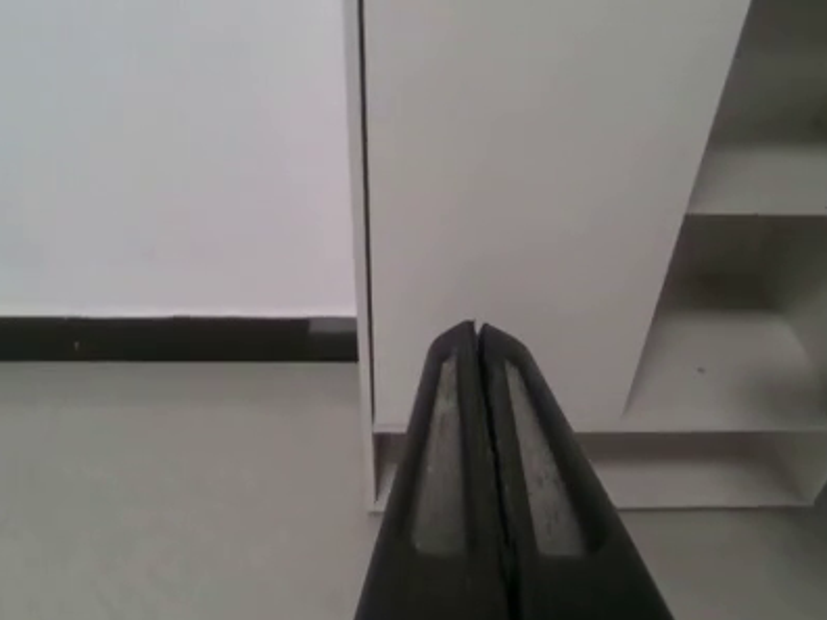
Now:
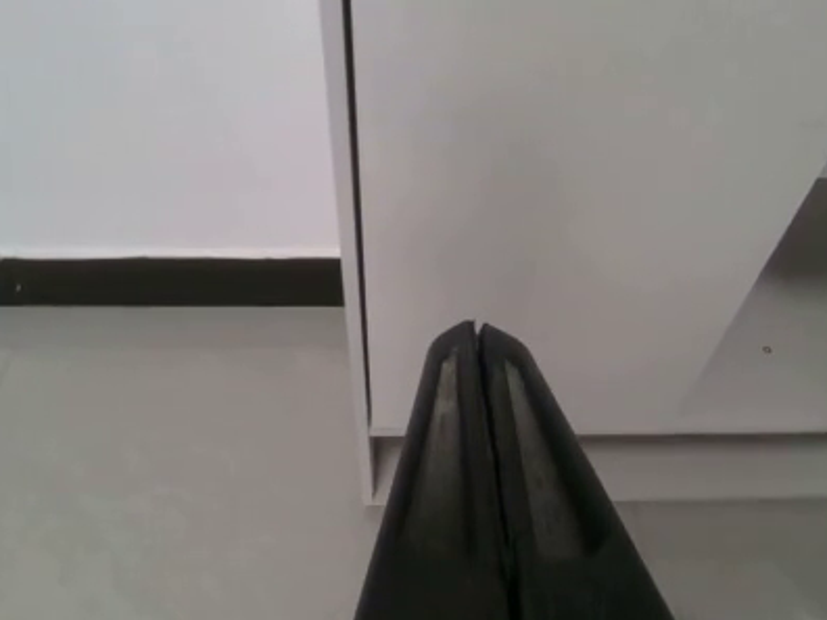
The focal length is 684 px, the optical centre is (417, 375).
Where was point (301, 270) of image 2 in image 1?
[316, 329]
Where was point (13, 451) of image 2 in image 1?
[66, 472]
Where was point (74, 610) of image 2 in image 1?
[114, 598]
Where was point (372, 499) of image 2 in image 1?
[374, 505]
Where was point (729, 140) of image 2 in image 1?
[624, 173]
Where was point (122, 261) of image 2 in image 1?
[167, 319]
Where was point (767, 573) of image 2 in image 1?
[721, 568]
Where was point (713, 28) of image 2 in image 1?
[599, 95]
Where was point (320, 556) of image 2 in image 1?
[330, 554]
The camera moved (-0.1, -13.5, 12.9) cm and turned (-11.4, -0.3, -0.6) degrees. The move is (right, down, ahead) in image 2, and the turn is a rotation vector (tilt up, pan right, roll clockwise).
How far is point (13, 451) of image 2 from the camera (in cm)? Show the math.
Same point in image 1: (66, 472)
Lens distortion: small
Without the rotation = (66, 472) rotated by (11.4, 0.3, 0.6) degrees = (73, 332)
Parallax in y = 332 - 451 = -119 px
Pixels from centre = 332 - 375 = -43 px
Depth = (focal length * move down - pixels from centre * move ahead) / parallax = (684 * (-13.5) - (-43) * 12.9) / (-119) = (-9234 - (-554.7)) / (-119) = -8679.3 / (-119) = 72.9 cm
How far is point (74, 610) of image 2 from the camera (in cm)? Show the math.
Same point in image 1: (114, 598)
Lens distortion: small
Without the rotation = (114, 598) rotated by (11.4, 0.3, 0.6) degrees = (129, 452)
Parallax in y = 452 - 610 = -158 px
Pixels from centre = 452 - 375 = 77 px
Depth = (focal length * move down - pixels from centre * move ahead) / parallax = (684 * (-13.5) - 77 * 12.9) / (-158) = (-9234 - 993.3) / (-158) = -10227.3 / (-158) = 64.7 cm
